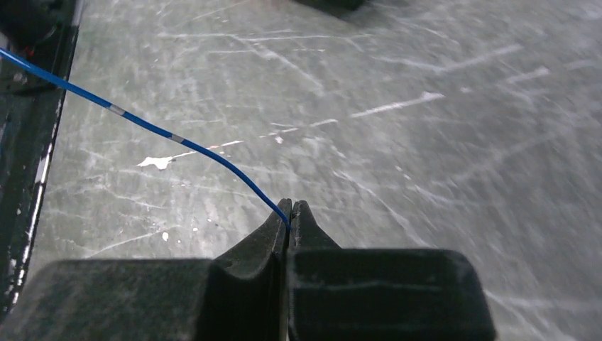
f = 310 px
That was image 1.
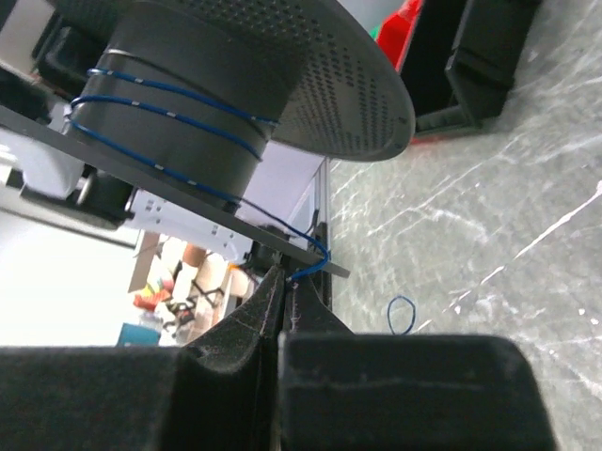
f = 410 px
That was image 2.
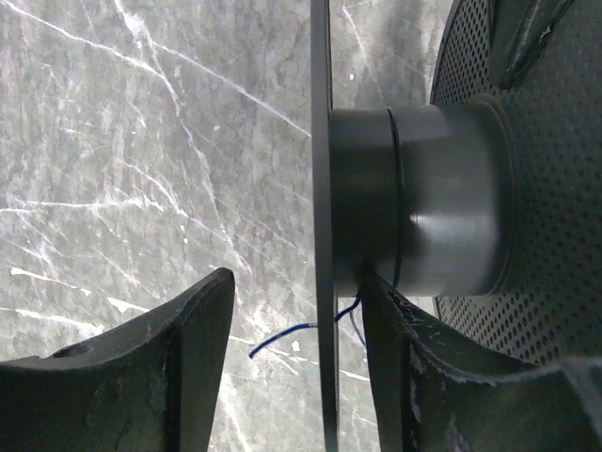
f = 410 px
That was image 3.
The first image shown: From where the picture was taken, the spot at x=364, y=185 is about 29cm away.
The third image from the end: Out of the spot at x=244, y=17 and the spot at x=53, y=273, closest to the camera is the spot at x=53, y=273.
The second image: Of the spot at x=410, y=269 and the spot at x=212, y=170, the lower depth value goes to the spot at x=212, y=170.
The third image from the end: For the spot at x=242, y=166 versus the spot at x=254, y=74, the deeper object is the spot at x=254, y=74.
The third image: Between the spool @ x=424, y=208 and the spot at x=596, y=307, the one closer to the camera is the spot at x=596, y=307.
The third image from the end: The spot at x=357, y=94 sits 33cm from the camera.
